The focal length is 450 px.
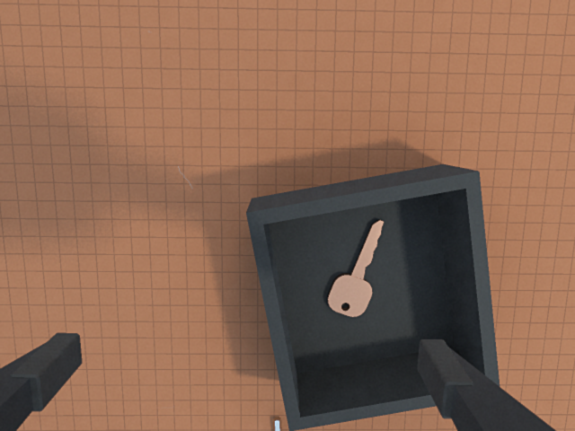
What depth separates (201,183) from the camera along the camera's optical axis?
19.8 centimetres

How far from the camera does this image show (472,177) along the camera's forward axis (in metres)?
0.163

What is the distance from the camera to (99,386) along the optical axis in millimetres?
215

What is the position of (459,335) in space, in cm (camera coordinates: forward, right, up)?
(20.1, 7.7, -5.4)

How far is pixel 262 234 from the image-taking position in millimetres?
165

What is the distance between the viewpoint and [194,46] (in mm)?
187

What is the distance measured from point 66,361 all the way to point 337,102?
140mm

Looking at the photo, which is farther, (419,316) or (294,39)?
(419,316)

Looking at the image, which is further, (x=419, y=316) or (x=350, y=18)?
(x=419, y=316)

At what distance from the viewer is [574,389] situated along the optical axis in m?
0.221

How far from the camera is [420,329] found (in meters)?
0.210

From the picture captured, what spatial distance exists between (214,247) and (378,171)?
82 mm

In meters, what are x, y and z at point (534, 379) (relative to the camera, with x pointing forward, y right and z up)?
(0.219, 0.121, -0.081)

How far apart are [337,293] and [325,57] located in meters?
0.103

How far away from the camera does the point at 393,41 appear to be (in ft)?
0.618

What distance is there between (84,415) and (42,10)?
18.5cm
